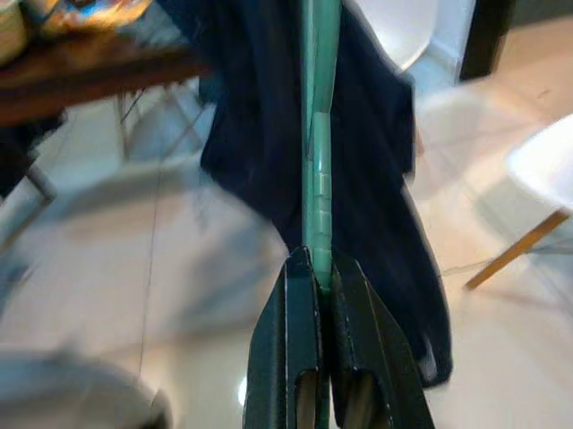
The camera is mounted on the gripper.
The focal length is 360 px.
Operator: Which is the more distant of pixel (x=327, y=295) and pixel (x=190, y=349)?
Robot: pixel (x=190, y=349)
Operator: depth check: pixel (x=325, y=147) vs pixel (x=500, y=286), which is farther
Robot: pixel (x=500, y=286)
Operator: What's the camera depth reading for pixel (x=310, y=397)? [centimetres] Number only.
Robot: 6.4
Operator: In this image, is pixel (x=402, y=336) over 5 cm away from the camera? Yes or no?
Robot: yes
